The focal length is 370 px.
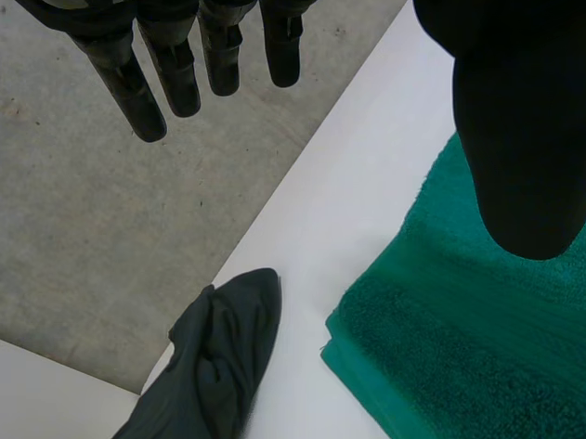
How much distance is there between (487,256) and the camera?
9.07 inches

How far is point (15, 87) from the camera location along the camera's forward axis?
0.546 metres

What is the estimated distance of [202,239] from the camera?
0.676 metres

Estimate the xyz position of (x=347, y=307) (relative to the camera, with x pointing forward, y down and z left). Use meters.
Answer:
(0.304, 0.074, -0.046)

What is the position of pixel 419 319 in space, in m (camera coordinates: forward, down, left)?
(0.242, 0.067, -0.085)

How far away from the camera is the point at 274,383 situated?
33.3 cm

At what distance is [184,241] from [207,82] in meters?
0.286

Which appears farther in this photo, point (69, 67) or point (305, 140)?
point (305, 140)

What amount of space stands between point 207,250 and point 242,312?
1.038 ft

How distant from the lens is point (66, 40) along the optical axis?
55.9 centimetres

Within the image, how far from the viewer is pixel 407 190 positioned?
0.342 metres

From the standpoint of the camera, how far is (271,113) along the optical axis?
0.684m

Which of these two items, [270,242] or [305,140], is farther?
[305,140]

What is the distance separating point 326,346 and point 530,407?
16.1 centimetres

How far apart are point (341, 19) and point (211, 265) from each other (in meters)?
0.535

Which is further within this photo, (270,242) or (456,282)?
(270,242)

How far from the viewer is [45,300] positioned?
1.977 feet

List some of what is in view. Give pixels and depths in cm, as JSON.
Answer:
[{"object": "dark garment", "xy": [214, 368], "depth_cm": 33.2}]
